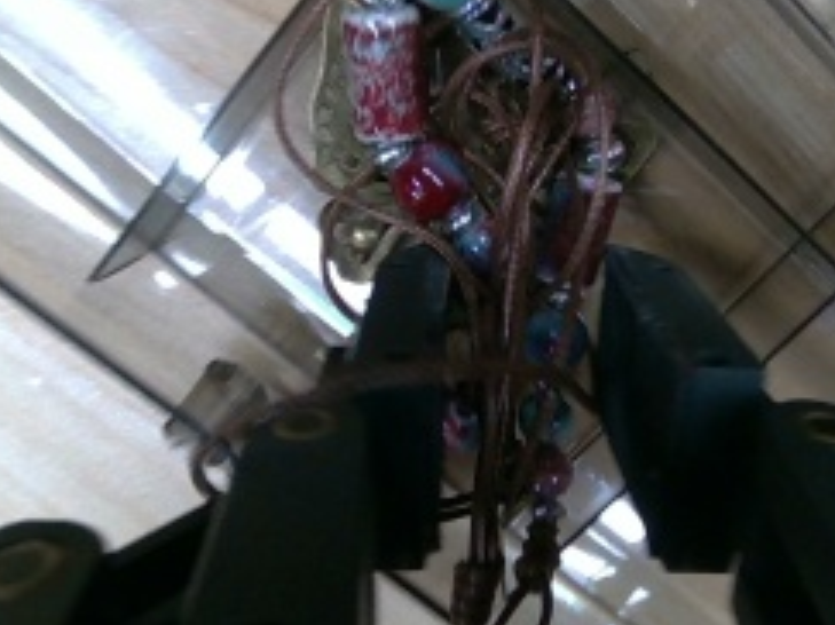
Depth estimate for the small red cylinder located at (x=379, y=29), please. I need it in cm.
Somewhere near 9cm.
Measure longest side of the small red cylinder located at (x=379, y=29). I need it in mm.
16mm or so.
